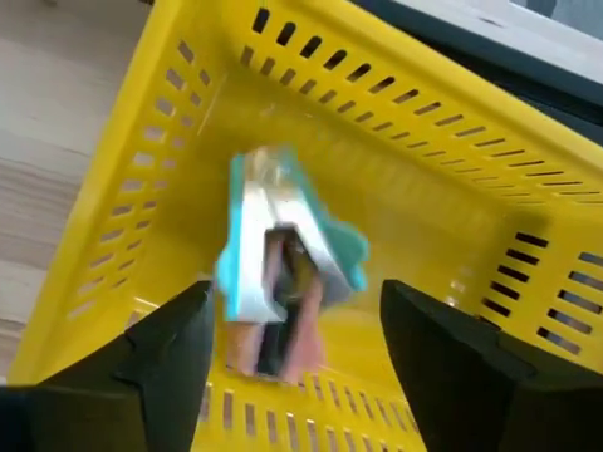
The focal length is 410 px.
Distance and direction, both horizontal and vertical, from the gripper's aim to the yellow basket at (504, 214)? Reply in plain English.
The alignment correction needed for the yellow basket in the end effector's frame is 8.3 cm right and 0.5 cm up.

how far the blue stapler remover from gripper fingers
Reply in plain English.
From the end effector fingertips to the blue stapler remover it is 2.7 cm.

